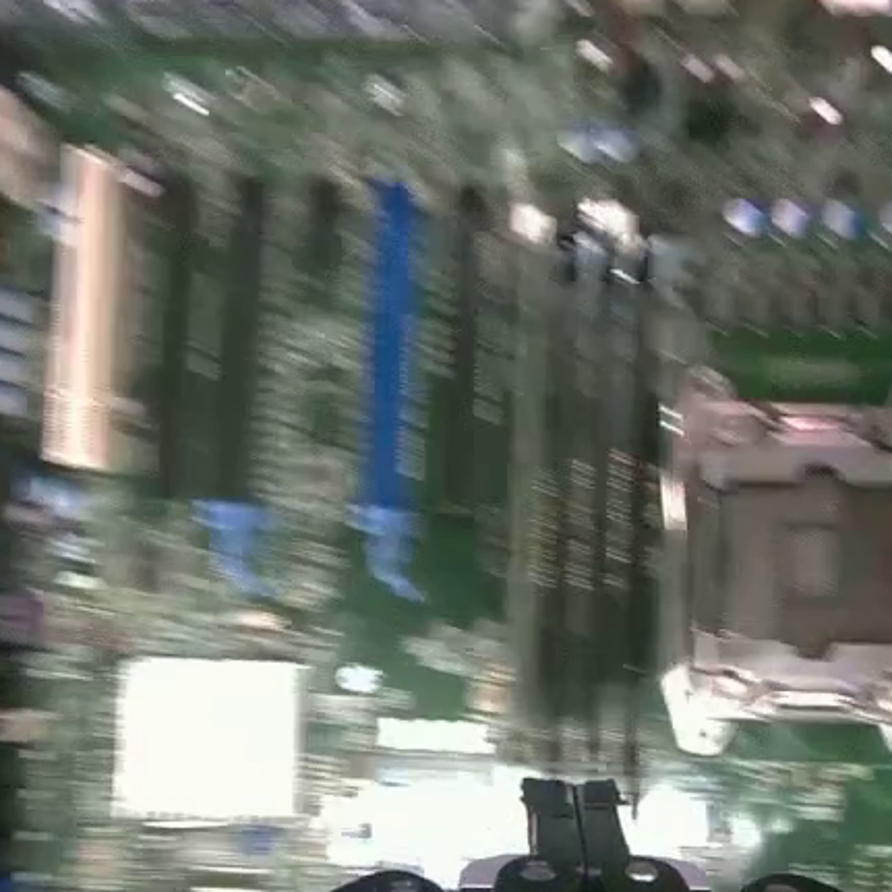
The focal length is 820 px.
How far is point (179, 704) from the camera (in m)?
0.21
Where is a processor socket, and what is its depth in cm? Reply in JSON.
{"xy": [814, 599], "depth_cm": 21.5}
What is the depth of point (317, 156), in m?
0.23
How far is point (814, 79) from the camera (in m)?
0.23
